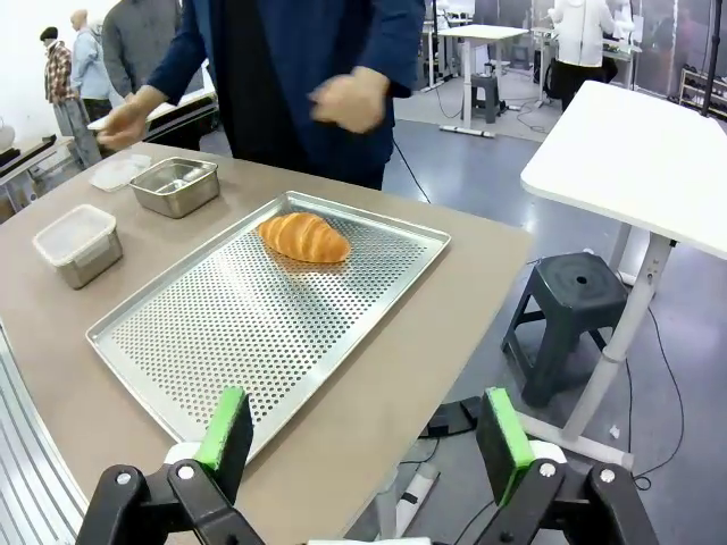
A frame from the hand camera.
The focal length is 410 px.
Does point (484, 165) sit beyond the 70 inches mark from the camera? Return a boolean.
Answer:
True
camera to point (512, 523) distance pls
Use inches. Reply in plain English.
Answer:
2.9 inches from the camera.
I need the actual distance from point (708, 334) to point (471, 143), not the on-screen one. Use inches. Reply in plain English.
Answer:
I'd say 90.8 inches.
